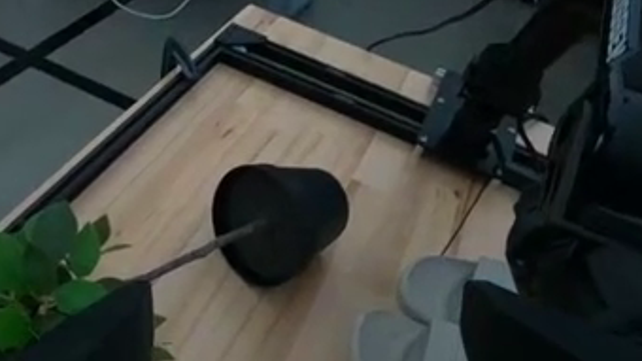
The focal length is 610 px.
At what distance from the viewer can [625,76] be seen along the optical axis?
1.064ft

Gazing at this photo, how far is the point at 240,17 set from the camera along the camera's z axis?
1.012 metres

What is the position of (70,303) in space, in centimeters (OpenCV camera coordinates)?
(-14.8, 7.2, 34.5)

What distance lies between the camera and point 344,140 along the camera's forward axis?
83.7 centimetres

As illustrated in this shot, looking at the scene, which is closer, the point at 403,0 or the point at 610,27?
the point at 610,27

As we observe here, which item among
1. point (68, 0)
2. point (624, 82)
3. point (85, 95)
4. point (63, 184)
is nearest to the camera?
point (624, 82)

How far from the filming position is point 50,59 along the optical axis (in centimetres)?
215.9

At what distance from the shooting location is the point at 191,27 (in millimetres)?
2559

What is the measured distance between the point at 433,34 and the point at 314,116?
230.2cm

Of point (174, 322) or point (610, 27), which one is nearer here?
point (610, 27)

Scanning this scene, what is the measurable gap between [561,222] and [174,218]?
1.475 feet

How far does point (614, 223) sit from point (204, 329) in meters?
0.381

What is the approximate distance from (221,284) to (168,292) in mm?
54

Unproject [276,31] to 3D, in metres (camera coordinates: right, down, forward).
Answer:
(-0.075, -0.242, 1.005)

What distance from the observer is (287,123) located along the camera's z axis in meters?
0.833

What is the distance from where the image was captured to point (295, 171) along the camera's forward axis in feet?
1.980

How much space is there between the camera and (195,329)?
0.562 m

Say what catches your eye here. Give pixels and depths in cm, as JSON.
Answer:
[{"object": "black pot", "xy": [280, 222], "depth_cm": 58.3}]
